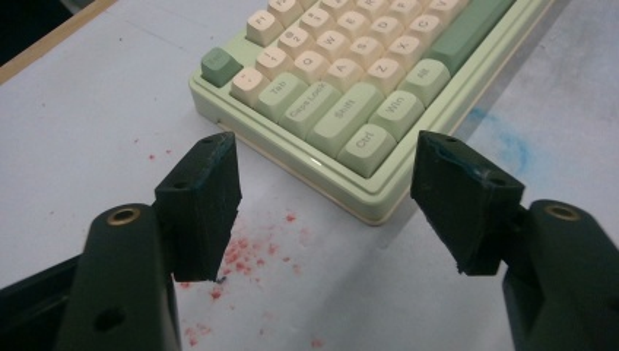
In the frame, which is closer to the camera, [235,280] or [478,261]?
[478,261]

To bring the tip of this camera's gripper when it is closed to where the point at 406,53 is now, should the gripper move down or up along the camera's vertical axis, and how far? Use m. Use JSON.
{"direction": "up", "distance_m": 0.056}

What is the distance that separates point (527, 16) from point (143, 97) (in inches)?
10.09

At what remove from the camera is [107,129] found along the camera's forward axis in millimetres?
233

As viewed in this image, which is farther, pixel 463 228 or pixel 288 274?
pixel 288 274

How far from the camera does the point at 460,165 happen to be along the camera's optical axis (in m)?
0.08

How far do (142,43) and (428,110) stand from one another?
0.27 metres

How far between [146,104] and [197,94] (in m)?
0.07

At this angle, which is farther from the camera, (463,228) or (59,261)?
(59,261)

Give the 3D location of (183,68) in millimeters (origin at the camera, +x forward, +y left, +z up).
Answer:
(250, 100, 86)

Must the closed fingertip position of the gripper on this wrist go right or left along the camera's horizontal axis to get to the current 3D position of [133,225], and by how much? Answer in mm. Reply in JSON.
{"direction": "left", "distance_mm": 44}

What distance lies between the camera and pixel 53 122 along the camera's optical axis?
25.3 centimetres

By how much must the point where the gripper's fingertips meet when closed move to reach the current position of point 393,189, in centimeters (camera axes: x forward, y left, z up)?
(2.8, -3.1, -1.0)

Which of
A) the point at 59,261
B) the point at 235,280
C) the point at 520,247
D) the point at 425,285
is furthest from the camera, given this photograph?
the point at 59,261

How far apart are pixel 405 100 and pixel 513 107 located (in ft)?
0.21

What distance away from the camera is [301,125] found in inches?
5.97

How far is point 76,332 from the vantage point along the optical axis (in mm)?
48

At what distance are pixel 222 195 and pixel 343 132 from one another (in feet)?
0.23

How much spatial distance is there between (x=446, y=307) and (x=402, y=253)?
0.03 m

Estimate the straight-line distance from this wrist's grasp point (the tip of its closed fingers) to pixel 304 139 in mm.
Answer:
48

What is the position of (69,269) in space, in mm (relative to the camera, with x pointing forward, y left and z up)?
(66, 51, -20)

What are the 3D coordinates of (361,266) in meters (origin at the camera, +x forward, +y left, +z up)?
(0.140, -0.023, -0.040)

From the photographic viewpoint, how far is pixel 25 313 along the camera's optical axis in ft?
0.20

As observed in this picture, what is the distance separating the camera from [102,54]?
0.953 ft

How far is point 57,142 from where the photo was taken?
238 mm

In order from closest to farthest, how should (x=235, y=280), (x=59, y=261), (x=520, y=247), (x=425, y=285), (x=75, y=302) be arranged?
(x=75, y=302) → (x=520, y=247) → (x=425, y=285) → (x=235, y=280) → (x=59, y=261)

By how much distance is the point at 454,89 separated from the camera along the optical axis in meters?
0.15
